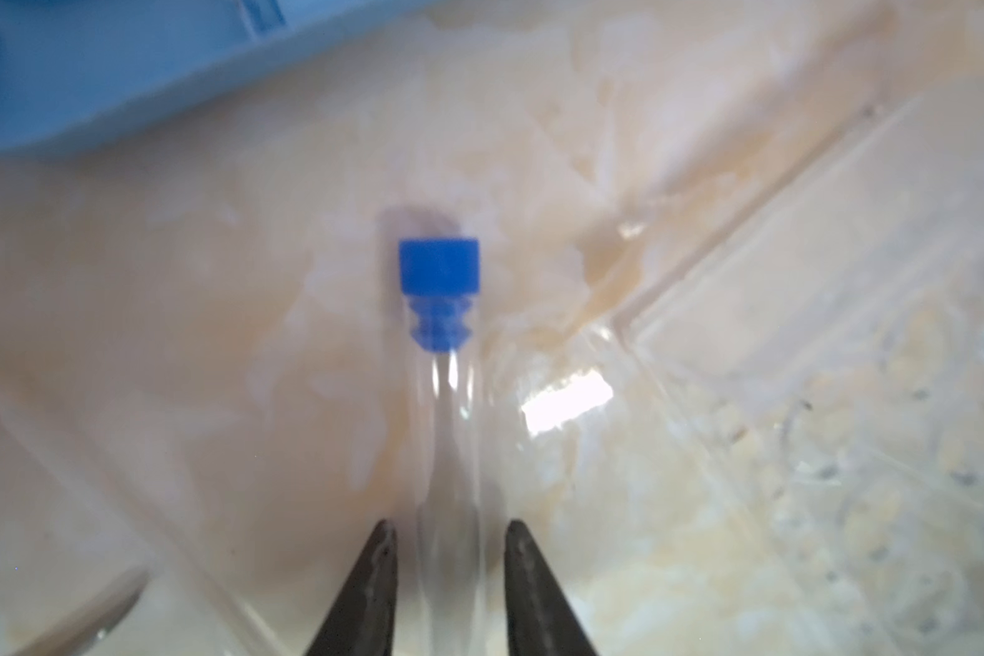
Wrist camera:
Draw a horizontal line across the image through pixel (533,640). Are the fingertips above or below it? In the image, the fingertips are above pixel (533,640).
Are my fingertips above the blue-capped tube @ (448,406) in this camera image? Nope.
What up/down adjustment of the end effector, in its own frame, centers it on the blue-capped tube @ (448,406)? The gripper's vertical error to the blue-capped tube @ (448,406), expressed in its own frame, is 2.7 centimetres up.
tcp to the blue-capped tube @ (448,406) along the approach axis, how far The blue-capped tube @ (448,406) lies ahead of the gripper tips, along the gripper axis, by 1.3 centimetres.
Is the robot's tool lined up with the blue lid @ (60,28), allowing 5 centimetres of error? nope
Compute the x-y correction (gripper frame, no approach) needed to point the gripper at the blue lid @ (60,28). To line the gripper up with the blue lid @ (60,28) in its own frame, it should move 6.7 centimetres left and 9.5 centimetres up.
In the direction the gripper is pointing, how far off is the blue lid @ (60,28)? Measured along the approach axis, the fingertips are short of the blue lid @ (60,28) by 2.6 centimetres.
